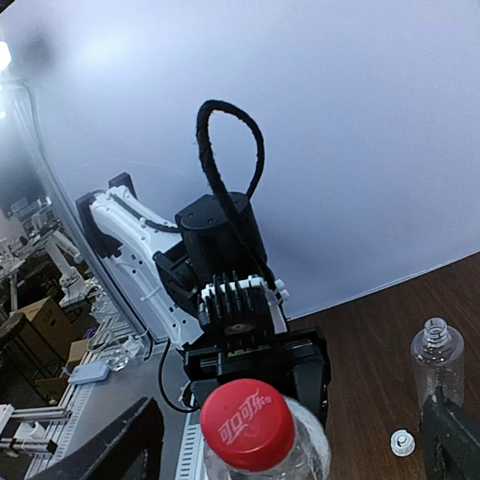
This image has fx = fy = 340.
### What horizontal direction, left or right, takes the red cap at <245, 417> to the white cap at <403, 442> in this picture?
right

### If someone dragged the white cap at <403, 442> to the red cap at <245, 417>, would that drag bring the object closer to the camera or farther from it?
closer

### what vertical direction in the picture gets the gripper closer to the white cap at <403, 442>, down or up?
down

